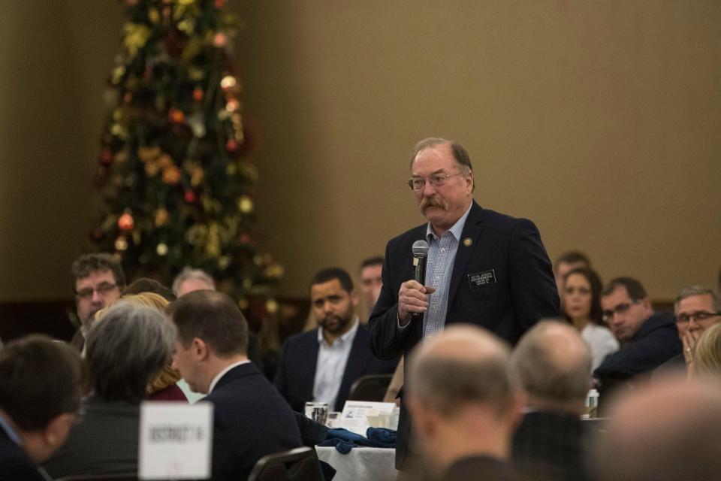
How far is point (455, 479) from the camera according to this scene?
11.5ft

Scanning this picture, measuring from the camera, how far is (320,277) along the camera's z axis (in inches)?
496

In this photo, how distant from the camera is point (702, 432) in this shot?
9.41ft

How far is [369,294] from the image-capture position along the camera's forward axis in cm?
1353

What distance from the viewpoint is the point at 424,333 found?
23.3 feet

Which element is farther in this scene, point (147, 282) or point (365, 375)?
point (365, 375)

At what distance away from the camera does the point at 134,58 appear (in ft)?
50.7

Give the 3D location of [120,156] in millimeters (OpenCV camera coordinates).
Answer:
(-1740, -607, 15750)

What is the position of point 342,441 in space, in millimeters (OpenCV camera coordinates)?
(-66, 715, 7734)

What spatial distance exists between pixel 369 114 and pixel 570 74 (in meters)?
2.57

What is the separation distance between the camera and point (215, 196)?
1559cm

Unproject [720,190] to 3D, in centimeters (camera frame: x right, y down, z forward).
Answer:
(221, -31, 1335)

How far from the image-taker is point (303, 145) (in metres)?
17.3

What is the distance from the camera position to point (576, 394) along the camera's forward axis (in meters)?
4.46

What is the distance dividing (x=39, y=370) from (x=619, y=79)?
9239mm

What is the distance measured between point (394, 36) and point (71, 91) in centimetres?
359

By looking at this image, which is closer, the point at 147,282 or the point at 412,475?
the point at 412,475

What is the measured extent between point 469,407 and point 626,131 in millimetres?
10310

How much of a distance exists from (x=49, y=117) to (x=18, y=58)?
70 centimetres

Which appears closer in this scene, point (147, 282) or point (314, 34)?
point (147, 282)

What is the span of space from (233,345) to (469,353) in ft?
8.77

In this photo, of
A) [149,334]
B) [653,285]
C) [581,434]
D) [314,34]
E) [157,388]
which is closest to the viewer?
[581,434]

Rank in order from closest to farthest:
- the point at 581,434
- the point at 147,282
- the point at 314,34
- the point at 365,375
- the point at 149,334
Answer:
the point at 581,434 → the point at 149,334 → the point at 147,282 → the point at 365,375 → the point at 314,34
